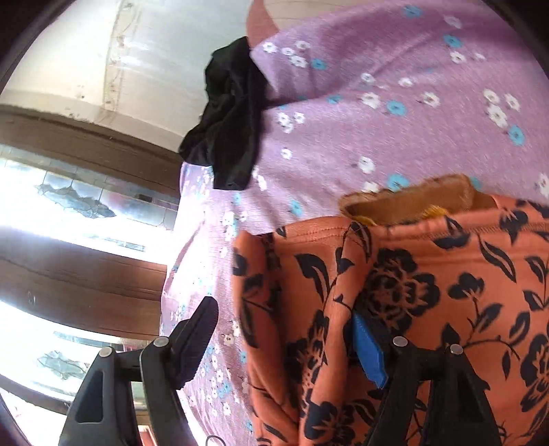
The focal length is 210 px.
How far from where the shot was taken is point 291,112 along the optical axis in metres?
0.292

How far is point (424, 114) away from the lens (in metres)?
0.152

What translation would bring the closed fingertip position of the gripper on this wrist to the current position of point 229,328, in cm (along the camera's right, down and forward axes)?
(-8.0, 10.4, 18.5)

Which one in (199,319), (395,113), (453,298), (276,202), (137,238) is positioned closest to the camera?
(199,319)

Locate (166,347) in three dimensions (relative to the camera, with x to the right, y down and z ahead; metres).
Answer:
(-0.042, 0.040, 0.064)

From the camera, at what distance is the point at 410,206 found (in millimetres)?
155

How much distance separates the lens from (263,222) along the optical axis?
31.7 cm

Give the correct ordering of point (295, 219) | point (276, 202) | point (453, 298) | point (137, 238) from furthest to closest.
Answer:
point (137, 238)
point (276, 202)
point (295, 219)
point (453, 298)

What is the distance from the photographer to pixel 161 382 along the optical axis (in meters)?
0.047

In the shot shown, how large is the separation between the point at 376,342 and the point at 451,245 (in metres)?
0.111

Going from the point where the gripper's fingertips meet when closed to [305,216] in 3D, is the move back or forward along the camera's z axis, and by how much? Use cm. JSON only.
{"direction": "forward", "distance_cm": 12.7}

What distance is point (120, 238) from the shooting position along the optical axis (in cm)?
80.9

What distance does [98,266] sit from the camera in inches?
27.73

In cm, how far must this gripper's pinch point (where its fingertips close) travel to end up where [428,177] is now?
16.9

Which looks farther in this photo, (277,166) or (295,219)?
(277,166)

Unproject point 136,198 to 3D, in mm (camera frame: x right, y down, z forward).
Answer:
(-704, -214, 856)

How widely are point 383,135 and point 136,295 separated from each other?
110.1cm

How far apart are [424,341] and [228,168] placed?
1.352ft

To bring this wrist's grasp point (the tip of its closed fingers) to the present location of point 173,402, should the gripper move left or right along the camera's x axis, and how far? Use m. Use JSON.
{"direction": "left", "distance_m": 0.031}

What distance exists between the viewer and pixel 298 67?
245 millimetres

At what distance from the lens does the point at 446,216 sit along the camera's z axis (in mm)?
123

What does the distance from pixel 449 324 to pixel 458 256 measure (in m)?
0.051

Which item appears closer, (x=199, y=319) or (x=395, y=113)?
(x=199, y=319)

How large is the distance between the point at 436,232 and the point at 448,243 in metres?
0.013

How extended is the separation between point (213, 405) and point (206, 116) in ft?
2.116

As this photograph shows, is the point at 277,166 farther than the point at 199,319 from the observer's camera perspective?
Yes

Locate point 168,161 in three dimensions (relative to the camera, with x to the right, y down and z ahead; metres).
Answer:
(-0.584, -0.424, 0.954)
